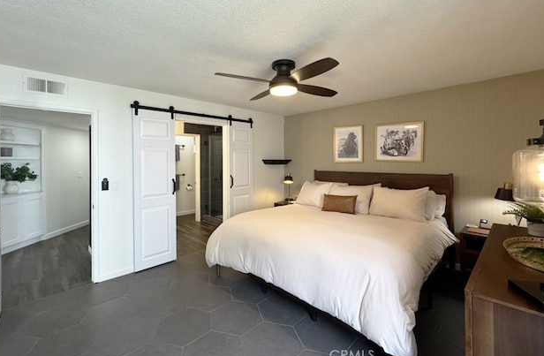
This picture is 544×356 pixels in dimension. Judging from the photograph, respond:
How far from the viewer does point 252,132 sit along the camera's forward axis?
15.3 ft

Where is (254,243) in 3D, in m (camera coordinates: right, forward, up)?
(-0.17, 2.55, -0.67)

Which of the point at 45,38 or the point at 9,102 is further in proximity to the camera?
the point at 9,102

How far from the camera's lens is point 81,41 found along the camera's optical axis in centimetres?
202

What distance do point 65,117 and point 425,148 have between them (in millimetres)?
5719

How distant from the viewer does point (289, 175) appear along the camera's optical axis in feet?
16.9

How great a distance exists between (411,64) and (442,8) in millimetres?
977

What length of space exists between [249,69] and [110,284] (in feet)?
9.72

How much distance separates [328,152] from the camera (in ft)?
15.1

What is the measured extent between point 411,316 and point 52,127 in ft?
21.0

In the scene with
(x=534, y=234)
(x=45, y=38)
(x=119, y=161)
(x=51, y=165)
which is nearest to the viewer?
(x=534, y=234)

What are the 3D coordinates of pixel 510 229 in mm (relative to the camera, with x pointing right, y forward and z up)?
(1776, 1854, -382)

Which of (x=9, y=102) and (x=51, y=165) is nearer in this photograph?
(x=9, y=102)

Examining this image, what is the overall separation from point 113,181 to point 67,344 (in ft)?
5.84

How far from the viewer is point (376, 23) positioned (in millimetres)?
1772

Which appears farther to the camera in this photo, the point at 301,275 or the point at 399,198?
the point at 399,198

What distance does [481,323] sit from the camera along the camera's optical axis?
96cm

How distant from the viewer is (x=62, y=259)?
3.72 m

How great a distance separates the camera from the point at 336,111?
446cm

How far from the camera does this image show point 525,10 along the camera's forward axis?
1.62 meters

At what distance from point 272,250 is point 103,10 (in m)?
2.21

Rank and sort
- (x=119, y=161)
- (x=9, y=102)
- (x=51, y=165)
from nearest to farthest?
(x=9, y=102) < (x=119, y=161) < (x=51, y=165)

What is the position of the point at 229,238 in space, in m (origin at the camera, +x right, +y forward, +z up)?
(-0.49, 2.84, -0.69)
